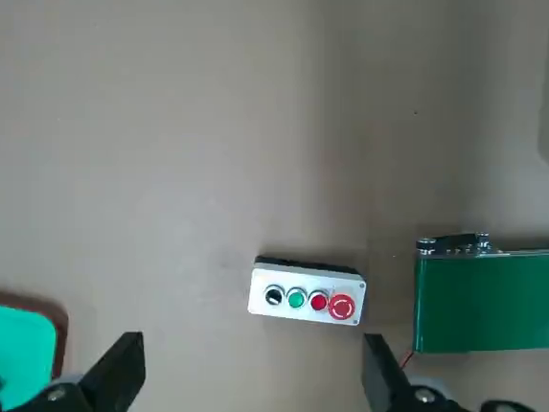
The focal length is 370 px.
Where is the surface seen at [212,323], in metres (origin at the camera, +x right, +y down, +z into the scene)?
(-0.105, 0.199, 0.624)

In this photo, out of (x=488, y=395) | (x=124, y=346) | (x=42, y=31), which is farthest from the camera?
(x=488, y=395)

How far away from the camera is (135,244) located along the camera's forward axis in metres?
0.60

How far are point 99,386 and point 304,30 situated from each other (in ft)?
1.83

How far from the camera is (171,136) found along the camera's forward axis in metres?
0.58

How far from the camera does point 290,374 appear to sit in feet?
2.09

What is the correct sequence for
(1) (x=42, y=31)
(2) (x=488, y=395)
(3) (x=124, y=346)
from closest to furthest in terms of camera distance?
(3) (x=124, y=346) < (1) (x=42, y=31) < (2) (x=488, y=395)

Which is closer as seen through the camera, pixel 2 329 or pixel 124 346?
pixel 124 346

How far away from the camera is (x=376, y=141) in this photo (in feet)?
1.91

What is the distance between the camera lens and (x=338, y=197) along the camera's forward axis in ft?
1.95

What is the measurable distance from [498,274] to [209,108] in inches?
19.87

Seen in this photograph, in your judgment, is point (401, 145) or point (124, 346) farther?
point (401, 145)

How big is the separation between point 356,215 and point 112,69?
438mm

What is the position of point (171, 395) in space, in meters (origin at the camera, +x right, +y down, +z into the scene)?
(-0.181, 0.334, 0.642)

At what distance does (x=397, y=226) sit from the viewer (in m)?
0.60

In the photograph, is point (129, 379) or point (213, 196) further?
point (213, 196)

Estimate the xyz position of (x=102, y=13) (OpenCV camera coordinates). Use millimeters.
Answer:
(-254, -283, 553)

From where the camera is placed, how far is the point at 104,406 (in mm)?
110

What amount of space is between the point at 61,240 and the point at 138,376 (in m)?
0.55

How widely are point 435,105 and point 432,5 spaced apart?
0.475 feet

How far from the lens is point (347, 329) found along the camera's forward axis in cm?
62.7

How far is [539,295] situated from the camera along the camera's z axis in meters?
0.56

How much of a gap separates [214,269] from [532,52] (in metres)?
0.60
